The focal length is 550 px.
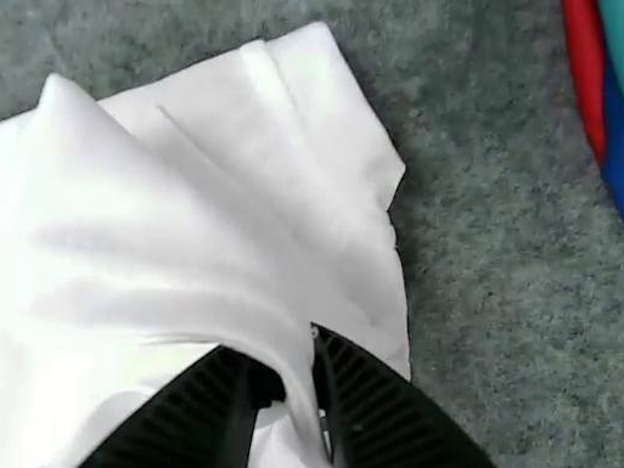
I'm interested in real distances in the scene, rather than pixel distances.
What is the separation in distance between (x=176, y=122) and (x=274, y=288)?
0.189 feet

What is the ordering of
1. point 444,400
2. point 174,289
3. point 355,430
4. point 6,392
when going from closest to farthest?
point 355,430
point 174,289
point 6,392
point 444,400

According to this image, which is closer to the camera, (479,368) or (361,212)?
(361,212)

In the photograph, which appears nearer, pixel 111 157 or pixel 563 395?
pixel 111 157

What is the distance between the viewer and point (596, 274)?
0.196 metres

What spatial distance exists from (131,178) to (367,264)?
6.9 cm

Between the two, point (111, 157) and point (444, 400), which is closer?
point (111, 157)

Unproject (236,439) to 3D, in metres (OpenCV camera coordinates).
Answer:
(-0.013, 0.036, 0.097)

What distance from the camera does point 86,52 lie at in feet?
0.566

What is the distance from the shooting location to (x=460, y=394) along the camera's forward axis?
0.200 metres

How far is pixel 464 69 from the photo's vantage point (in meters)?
0.182

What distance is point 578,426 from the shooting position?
205 millimetres

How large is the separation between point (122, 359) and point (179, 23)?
10.2cm

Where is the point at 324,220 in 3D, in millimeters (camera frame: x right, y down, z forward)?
(3, -4, 159)

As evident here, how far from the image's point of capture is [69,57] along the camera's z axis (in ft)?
0.566

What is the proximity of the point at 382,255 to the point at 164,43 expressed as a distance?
94 mm

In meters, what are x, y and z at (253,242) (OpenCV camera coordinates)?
(-0.015, 0.002, 0.142)

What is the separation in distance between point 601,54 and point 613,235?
6.5 cm

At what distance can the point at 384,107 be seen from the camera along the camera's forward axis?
7.16 inches

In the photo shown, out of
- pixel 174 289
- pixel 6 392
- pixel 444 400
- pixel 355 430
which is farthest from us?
pixel 444 400

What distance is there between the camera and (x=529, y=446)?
0.674 ft

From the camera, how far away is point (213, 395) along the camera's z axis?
0.101 metres

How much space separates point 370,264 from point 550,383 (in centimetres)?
9.3
